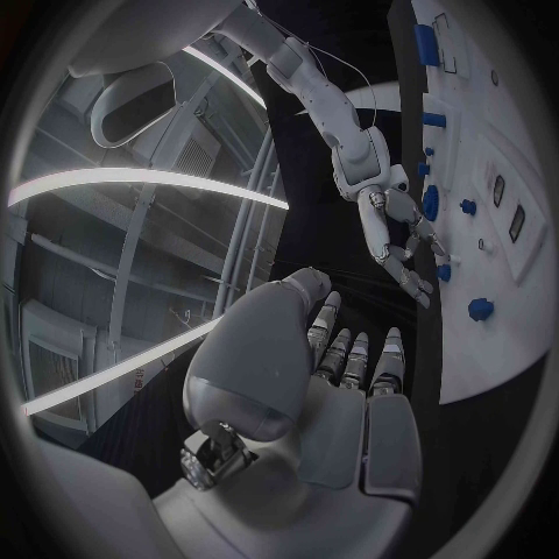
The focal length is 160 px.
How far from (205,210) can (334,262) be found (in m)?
2.022

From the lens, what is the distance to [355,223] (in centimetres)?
127.1

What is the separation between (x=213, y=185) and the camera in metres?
1.461

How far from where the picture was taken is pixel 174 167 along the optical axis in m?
1.727

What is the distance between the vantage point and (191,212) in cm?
204.0

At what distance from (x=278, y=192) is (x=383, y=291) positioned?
2.591m

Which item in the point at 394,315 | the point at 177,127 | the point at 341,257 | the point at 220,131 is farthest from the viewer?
the point at 220,131

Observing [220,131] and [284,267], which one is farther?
[220,131]

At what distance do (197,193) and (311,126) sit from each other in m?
1.793

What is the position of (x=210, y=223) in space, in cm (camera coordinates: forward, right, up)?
(228.7, -112.8, 71.9)

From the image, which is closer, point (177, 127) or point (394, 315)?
point (394, 315)

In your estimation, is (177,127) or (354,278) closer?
(354,278)

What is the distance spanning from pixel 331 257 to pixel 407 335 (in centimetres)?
75.2

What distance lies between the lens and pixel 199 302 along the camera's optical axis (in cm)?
241.6

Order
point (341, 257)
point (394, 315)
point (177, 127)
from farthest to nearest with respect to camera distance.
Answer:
point (177, 127) → point (341, 257) → point (394, 315)

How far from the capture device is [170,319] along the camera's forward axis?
211.3 centimetres

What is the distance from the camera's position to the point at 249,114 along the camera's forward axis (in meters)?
2.312

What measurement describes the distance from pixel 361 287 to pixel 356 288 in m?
0.035

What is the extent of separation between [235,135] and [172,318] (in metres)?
2.764

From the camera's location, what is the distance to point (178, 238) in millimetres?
1800

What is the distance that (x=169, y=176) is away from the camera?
1.130 meters

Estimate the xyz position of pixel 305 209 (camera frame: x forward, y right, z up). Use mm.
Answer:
(1650, 254, 619)

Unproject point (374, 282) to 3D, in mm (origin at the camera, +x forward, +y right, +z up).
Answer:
(1022, 657, -12)
